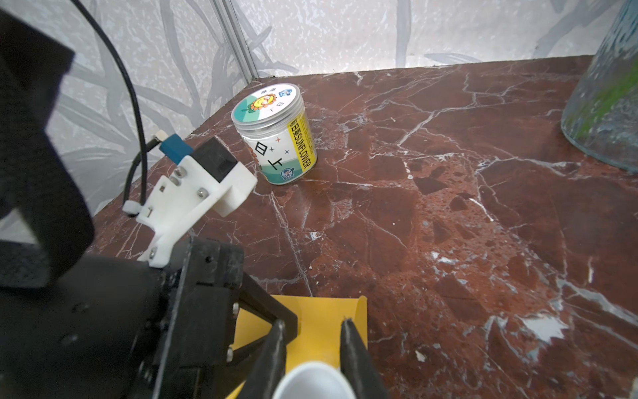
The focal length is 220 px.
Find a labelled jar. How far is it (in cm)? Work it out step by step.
Position in the image: (276, 135)
Edges: (251, 149), (306, 118)
Size in pixels = √((306 − 251)² + (149 − 118)²) = 63 px
Real size ≈ 7.2 cm
Distance = focal length × real size ÷ size in pixels = 220 × 7.2 ÷ 63 = 25.1 cm
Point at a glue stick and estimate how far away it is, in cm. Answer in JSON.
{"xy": [312, 380], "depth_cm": 6.5}
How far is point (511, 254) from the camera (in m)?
0.171
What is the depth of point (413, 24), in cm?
39.3
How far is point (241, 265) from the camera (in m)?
0.108
